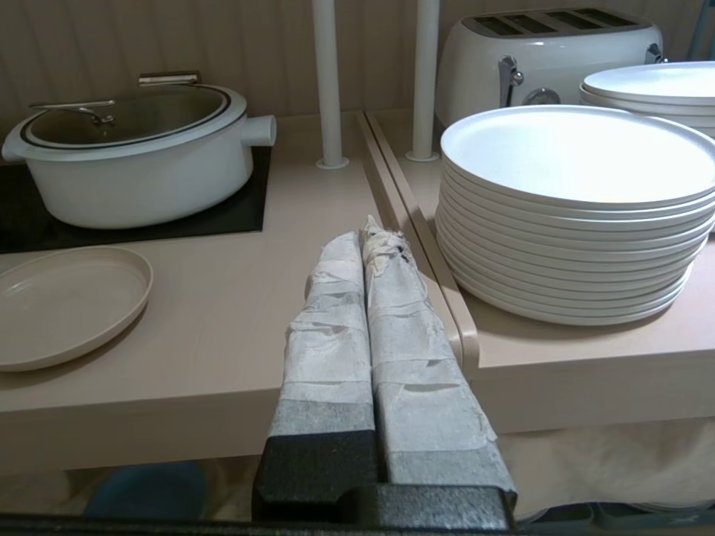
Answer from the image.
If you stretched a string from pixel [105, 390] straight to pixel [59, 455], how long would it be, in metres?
It comes to 0.084 m.
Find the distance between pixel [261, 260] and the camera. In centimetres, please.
I'd estimate 54.3 cm.
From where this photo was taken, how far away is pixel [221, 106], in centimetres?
65.7 cm.
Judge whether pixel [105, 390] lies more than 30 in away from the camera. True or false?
False
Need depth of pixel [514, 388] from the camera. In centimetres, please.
It's roughly 41.1 cm from the lens.
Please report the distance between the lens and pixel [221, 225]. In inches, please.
Estimated at 23.9 in.
